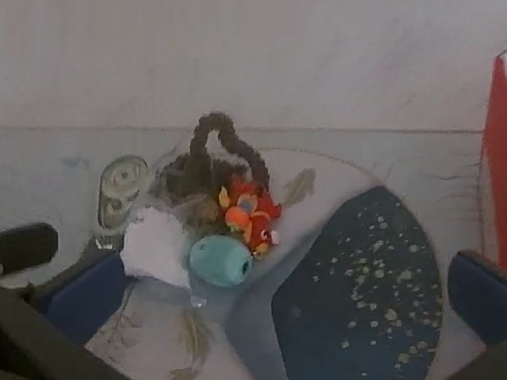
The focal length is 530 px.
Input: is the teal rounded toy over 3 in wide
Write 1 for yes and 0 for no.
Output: 0
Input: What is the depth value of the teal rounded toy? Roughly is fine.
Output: 12 in.
